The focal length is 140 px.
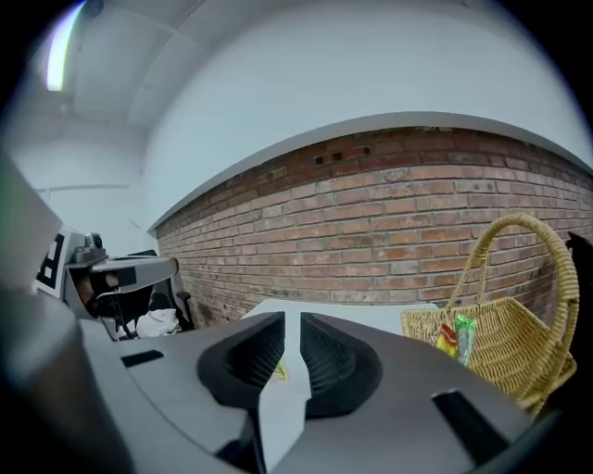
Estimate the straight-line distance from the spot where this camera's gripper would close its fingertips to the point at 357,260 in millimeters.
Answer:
499

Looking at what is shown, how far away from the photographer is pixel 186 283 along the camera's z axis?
47.37 inches

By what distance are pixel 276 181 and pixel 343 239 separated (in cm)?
40.3

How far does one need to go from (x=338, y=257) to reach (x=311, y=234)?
0.149 metres

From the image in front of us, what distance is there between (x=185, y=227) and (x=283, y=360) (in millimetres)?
1267

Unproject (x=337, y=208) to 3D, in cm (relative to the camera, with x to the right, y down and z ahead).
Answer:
(17.2, -14.6, 53.6)

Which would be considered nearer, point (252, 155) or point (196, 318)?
point (252, 155)

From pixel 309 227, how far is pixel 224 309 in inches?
35.57

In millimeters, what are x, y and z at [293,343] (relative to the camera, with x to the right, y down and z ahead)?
(-4, 317, 399)

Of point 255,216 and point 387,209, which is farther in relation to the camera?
point 255,216

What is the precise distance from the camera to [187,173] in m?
0.707

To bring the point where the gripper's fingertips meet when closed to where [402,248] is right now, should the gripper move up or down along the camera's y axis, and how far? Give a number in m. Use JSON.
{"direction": "up", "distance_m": 0.041}

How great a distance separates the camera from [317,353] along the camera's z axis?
0.277 ft

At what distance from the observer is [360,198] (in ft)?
1.621

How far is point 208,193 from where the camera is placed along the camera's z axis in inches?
33.38

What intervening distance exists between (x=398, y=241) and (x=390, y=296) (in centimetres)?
22.9

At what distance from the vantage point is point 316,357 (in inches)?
3.34

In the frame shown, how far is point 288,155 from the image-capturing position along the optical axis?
22.90 inches

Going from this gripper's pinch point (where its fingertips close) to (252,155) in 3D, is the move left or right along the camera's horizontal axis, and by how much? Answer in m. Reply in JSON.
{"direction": "left", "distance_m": 0.166}

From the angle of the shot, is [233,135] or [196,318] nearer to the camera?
[233,135]

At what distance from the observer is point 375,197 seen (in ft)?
1.544

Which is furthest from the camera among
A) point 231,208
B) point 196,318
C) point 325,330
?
point 196,318

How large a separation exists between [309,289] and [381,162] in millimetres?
613

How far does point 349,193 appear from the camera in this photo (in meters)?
0.508

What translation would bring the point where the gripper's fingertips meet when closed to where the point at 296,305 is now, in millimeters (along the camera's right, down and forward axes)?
(19, 231, 533)

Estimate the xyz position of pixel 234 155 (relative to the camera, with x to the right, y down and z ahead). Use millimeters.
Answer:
(-264, -401, 532)

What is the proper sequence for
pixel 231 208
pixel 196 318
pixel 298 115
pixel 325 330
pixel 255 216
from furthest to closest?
pixel 196 318
pixel 231 208
pixel 255 216
pixel 298 115
pixel 325 330
